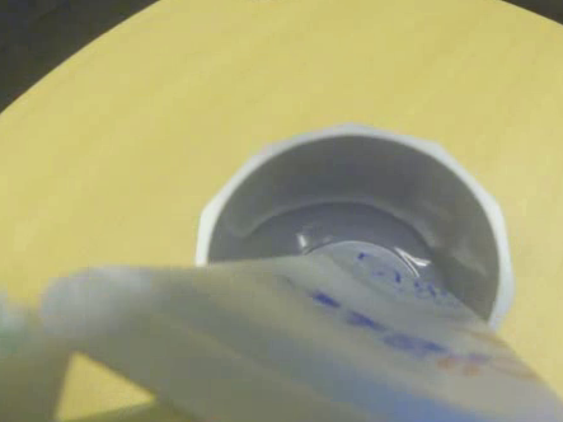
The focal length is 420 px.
### closer one? pixel (240, 200) / the white cup at pixel (355, 207)
pixel (240, 200)

### How much farther away does pixel (520, 125) sit than pixel (248, 243), in centimeters?
13.5 cm

### Guess how far pixel (417, 0) is from the lens. Use centimeters.
37.0 cm

### Give the depth of pixel (389, 12) relative to the camera. Use centimeters.
36.2 cm

